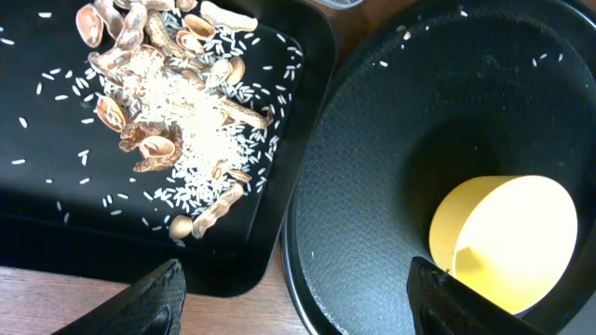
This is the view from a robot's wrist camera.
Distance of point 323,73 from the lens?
192 millimeters.

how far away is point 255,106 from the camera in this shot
213 millimeters.

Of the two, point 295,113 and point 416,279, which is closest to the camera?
Point 416,279.

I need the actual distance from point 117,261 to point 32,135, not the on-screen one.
94 millimeters.

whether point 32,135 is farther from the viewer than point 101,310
Yes.

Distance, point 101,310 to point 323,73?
167 millimeters.

